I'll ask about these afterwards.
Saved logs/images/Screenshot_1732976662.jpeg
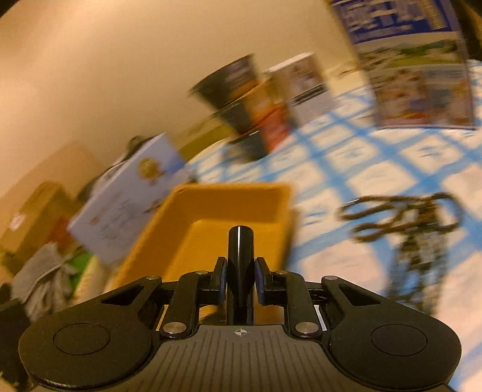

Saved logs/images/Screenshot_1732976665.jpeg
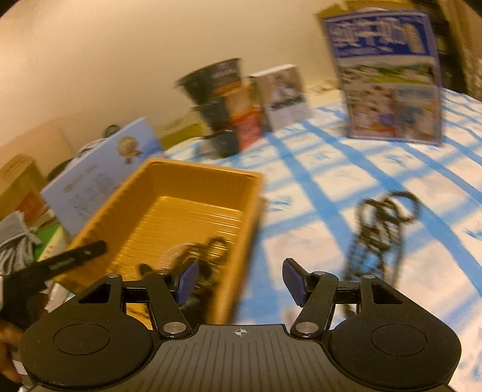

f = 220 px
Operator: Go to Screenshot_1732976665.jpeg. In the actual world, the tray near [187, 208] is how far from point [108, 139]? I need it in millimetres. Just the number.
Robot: 214
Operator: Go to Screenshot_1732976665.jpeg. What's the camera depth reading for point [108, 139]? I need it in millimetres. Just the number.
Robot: 370
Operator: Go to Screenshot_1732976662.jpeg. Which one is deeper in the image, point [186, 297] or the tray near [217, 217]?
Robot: tray near [217, 217]
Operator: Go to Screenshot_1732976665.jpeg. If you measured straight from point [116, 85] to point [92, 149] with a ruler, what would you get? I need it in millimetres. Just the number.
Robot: 936
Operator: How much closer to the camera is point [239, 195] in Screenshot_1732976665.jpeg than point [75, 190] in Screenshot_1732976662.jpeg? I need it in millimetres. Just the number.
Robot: 684
